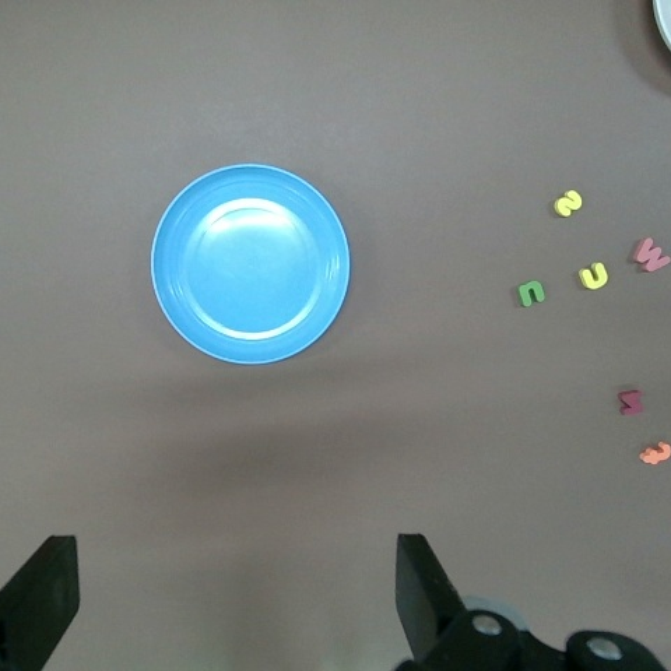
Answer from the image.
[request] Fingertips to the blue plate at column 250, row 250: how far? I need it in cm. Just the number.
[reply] 41.8
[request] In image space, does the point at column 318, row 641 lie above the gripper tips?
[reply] no
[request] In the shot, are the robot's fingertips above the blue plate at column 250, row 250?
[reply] no
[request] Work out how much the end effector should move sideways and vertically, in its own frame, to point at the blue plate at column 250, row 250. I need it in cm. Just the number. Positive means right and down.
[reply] -1.3, -12.0
